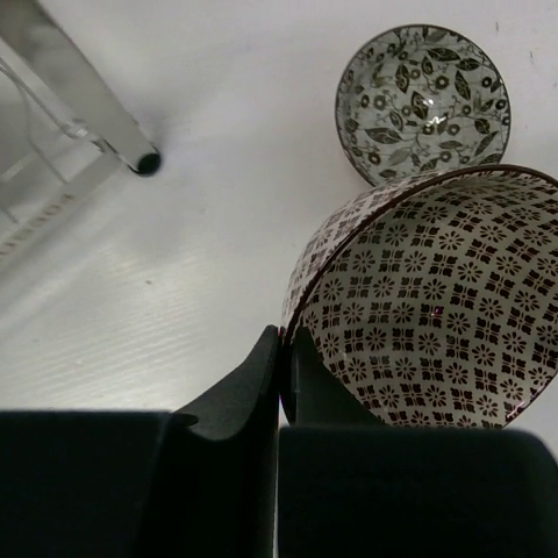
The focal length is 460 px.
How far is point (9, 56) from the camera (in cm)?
31.4
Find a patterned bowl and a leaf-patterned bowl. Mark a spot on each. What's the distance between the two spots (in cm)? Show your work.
Patterned bowl: pixel (442, 291), depth ~ 18.7 cm
Leaf-patterned bowl: pixel (421, 99), depth ~ 33.1 cm
Gap in the image plane ~ 14.0 cm
Depth gap = 33.1 - 18.7 = 14.4 cm
Straight-line distance = sqrt(gap in the image plane**2 + depth gap**2) = sqrt(14.0**2 + 14.4**2) = 20.1 cm
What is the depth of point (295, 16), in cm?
33.7
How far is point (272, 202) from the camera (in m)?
0.335
